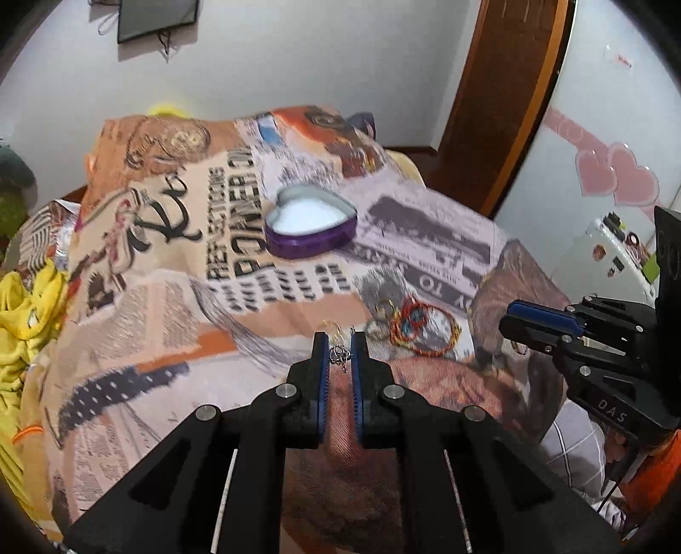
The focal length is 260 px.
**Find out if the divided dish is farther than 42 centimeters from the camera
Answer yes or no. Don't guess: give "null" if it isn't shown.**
null

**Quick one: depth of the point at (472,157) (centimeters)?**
174.2

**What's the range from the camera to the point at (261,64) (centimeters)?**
99.7

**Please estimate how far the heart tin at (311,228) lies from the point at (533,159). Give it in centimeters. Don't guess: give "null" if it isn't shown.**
119.7

